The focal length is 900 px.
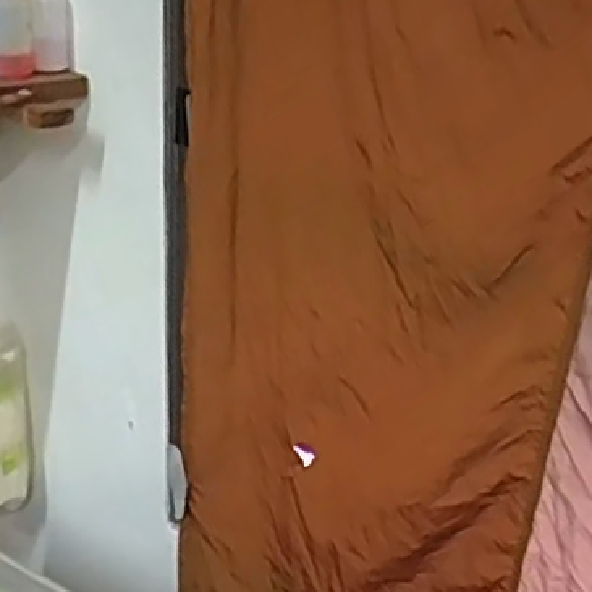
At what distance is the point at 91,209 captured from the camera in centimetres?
96.9

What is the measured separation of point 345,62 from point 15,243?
55.0 centimetres

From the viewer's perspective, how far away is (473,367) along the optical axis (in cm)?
71.4

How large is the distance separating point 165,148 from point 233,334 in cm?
18.9

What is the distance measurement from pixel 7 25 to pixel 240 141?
0.813ft

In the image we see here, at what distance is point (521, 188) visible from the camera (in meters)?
0.64

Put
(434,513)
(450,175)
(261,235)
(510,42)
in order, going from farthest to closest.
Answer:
(261,235)
(434,513)
(450,175)
(510,42)

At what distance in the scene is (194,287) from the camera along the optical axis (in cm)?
90.4

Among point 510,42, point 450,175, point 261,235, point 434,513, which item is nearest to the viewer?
point 510,42

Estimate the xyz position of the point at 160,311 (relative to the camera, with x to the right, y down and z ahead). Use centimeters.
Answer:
(-14.1, 1.7, 94.7)

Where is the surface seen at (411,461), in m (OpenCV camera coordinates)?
(0.102, 0.146, 0.780)

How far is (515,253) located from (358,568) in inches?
13.59

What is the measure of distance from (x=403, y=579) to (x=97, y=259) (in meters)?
0.47

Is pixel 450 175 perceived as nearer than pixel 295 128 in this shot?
Yes

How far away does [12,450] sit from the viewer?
1.13m

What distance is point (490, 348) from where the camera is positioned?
69.4 centimetres

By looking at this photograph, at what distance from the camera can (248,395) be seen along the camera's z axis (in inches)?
35.27

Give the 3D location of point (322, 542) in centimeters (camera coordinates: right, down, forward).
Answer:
(2.6, 23.7, 85.0)

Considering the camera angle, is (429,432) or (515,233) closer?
(515,233)

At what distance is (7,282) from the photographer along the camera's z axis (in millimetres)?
1122

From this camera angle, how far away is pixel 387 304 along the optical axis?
29.97 inches

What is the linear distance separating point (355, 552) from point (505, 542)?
0.519ft

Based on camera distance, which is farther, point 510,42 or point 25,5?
point 25,5
